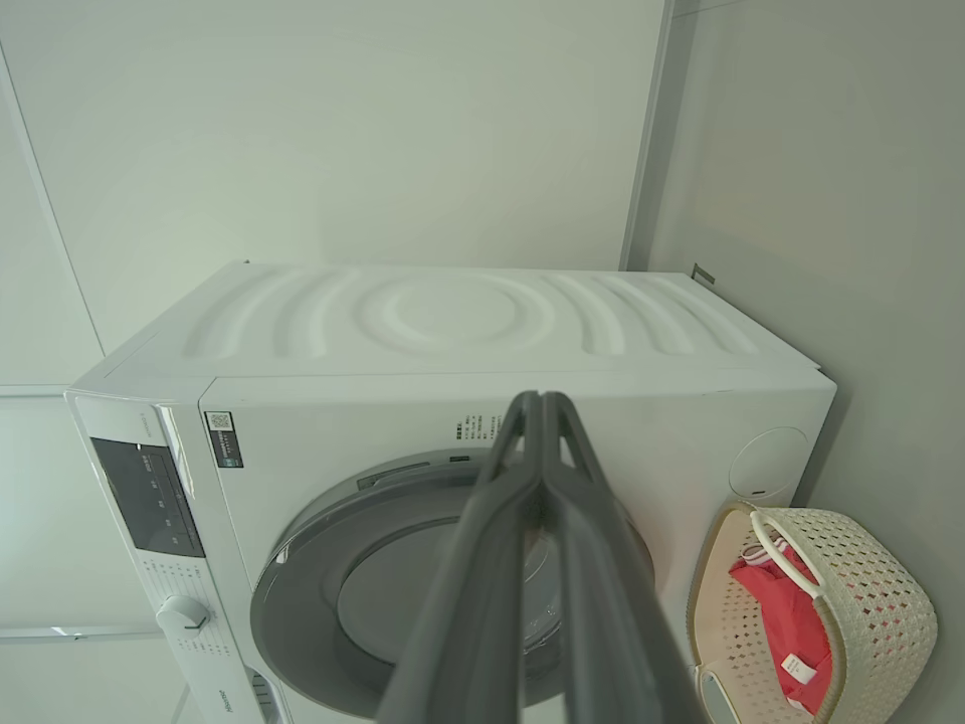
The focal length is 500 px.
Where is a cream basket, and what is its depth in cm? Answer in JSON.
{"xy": [875, 609], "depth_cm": 44.3}
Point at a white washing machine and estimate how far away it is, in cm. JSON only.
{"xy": [290, 415], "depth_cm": 48.8}
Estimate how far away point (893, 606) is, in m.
0.454
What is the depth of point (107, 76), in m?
0.799
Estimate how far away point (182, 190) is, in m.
0.903
